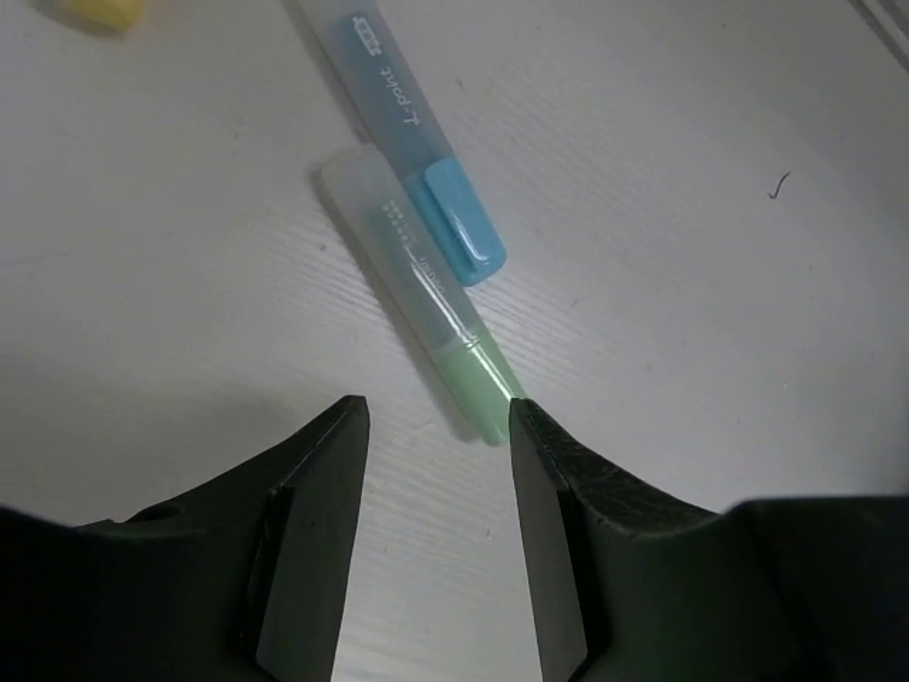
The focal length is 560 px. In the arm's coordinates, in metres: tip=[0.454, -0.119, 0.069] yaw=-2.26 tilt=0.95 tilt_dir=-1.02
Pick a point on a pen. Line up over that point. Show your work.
Pen: pixel (364, 188)
Going straight down, the gripper lands at: (376, 392)
Error right in the image ≈ -0.007 m
Error up in the image ≈ 0.071 m
Image right, in the arm's axes = (cos(yaw), sin(yaw)) = (cos(-2.26), sin(-2.26)) = (-0.636, -0.772)
Image up, in the arm's axes = (-sin(yaw), cos(yaw)) = (0.772, -0.636)
Move = error right · image right + error up · image up = -0.007 · (-0.636, -0.772) + 0.071 · (0.772, -0.636) = (0.059, -0.040) m
New position = tip + move = (0.454, -0.119) + (0.059, -0.040) = (0.513, -0.159) m
Length of the move = √(0.059² + (-0.040)²) = 0.071 m
Lined up already (within 0.02 m)? 0.071 ≥ 0.02, so no
